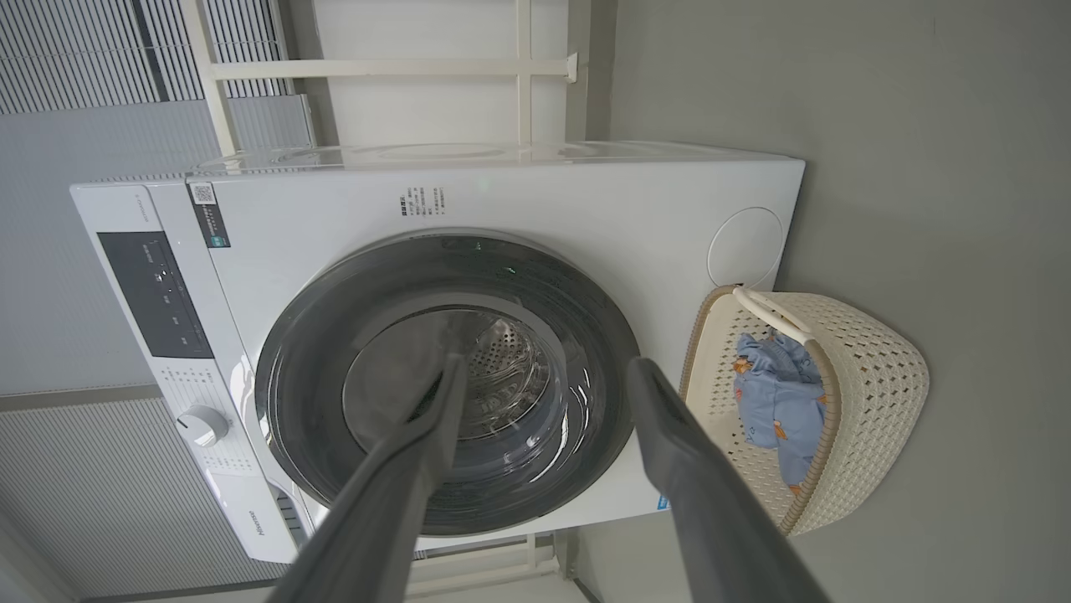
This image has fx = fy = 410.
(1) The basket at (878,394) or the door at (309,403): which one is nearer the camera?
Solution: The basket.
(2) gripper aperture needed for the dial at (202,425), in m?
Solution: 0.051 m.
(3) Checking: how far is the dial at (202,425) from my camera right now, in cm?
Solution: 47.7 cm.
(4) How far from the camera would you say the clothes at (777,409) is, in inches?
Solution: 16.6 in.
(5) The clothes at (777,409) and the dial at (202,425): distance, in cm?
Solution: 64.9 cm.
